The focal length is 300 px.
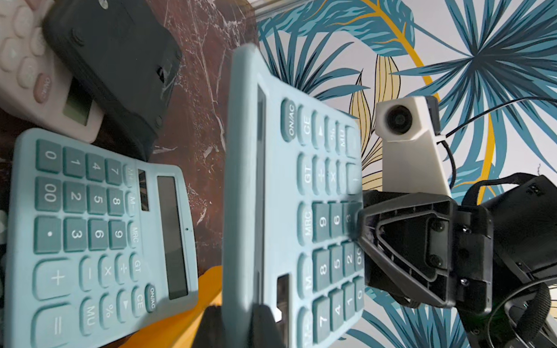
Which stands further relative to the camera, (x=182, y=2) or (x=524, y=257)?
(x=182, y=2)

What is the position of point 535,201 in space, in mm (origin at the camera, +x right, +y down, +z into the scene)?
(192, 18, 262)

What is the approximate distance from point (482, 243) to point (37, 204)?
273mm

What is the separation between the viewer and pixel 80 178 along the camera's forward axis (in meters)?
0.181

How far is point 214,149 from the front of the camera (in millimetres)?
440

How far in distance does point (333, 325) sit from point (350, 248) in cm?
4.3

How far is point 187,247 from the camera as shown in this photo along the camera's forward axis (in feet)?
0.882

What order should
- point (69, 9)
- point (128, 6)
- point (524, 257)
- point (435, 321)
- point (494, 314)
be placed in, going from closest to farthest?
1. point (69, 9)
2. point (128, 6)
3. point (524, 257)
4. point (494, 314)
5. point (435, 321)

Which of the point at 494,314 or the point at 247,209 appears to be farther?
the point at 494,314

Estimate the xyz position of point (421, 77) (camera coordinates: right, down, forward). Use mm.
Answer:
(320, -210, 731)

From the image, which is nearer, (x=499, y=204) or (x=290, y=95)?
(x=290, y=95)

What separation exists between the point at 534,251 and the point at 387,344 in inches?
24.95

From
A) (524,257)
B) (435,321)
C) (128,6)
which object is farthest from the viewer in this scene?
(435,321)

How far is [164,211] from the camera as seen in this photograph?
0.857 feet

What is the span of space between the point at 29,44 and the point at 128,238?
0.135 metres

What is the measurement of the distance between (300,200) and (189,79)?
0.311 metres

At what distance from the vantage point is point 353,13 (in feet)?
2.490

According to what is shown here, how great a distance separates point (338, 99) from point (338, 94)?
0.011 meters

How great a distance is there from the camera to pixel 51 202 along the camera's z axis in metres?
0.156

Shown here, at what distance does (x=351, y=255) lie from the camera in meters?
0.186

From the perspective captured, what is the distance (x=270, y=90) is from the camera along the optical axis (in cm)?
11.9

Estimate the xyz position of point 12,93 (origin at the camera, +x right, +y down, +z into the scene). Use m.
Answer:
(-0.142, -0.040, 0.140)

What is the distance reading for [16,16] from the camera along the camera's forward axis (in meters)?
0.136
